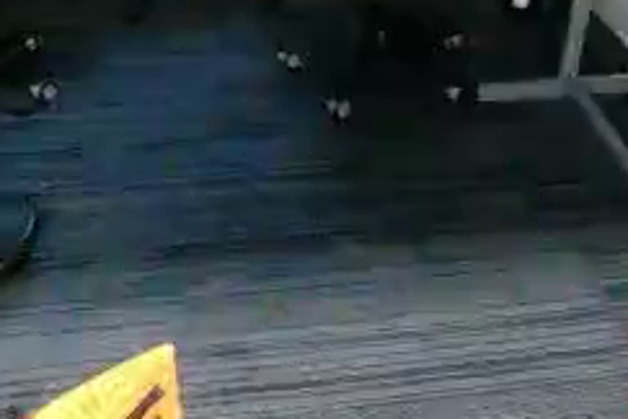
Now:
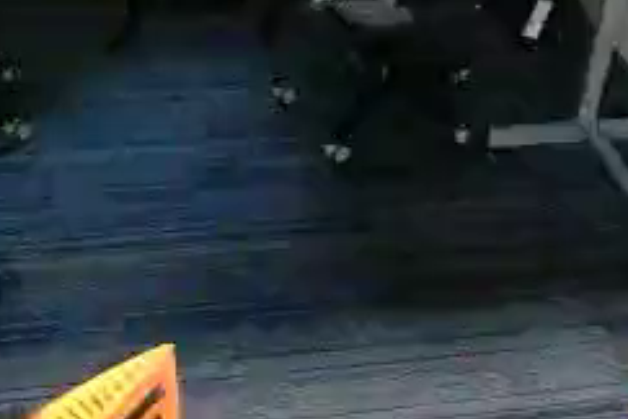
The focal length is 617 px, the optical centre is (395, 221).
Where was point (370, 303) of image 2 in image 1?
[370, 233]
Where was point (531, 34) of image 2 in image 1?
[519, 4]
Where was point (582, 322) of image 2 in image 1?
[561, 247]
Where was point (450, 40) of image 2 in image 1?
[443, 6]
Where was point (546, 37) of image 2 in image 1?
[534, 6]
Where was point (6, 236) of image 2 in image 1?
[39, 181]
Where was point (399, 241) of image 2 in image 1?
[396, 183]
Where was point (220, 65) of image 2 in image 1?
[228, 35]
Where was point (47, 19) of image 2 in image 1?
out of view
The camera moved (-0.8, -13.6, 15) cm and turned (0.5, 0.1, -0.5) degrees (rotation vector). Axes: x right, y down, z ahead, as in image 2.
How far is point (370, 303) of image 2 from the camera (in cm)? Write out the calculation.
In image 1: (370, 233)
Lens distortion: small
Without the rotation = (370, 233) rotated by (-0.5, -0.1, 0.5) degrees = (369, 238)
Disparity in y = 238 - 303 = -65 px
Pixels from centre = 238 - 221 = 17 px
Depth = (focal length × move down - pixels from centre × move ahead) / disparity = (617 × (-13.6) - 17 × 15) / (-65) = (-8391.2 - 255) / (-65) = -8646.2 / (-65) = 133.0 cm
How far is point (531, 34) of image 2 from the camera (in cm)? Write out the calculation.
In image 1: (519, 4)
Lens distortion: small
Without the rotation = (519, 4) rotated by (-0.5, -0.1, 0.5) degrees = (519, 11)
Disparity in y = 11 - 34 = -23 px
Pixels from centre = 11 - 221 = -210 px
Depth = (focal length × move down - pixels from centre × move ahead) / disparity = (617 × (-13.6) - (-210) × 15) / (-23) = (-8391.2 - (-3150)) / (-23) = -5241.2 / (-23) = 227.9 cm
